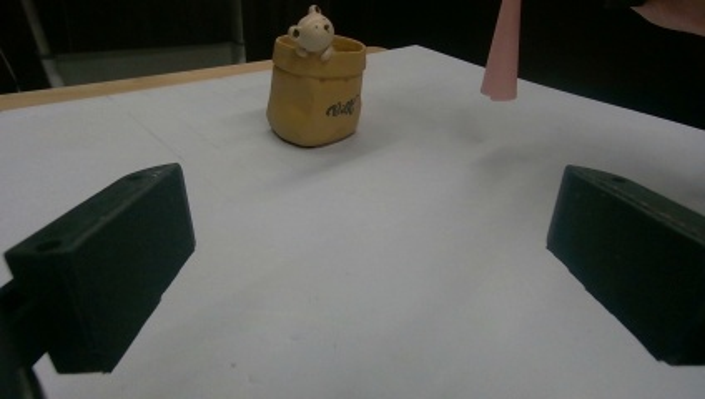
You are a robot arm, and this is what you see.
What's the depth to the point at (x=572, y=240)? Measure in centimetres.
8.4 centimetres or so.
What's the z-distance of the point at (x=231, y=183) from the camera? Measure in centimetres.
Maybe 25.4 centimetres.
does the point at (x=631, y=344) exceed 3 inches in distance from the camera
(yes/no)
yes
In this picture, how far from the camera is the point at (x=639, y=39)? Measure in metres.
About 0.537 metres.
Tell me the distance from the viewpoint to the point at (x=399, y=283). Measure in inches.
About 7.7 inches.
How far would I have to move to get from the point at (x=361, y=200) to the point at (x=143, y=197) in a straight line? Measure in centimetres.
Close to 19.2 centimetres.
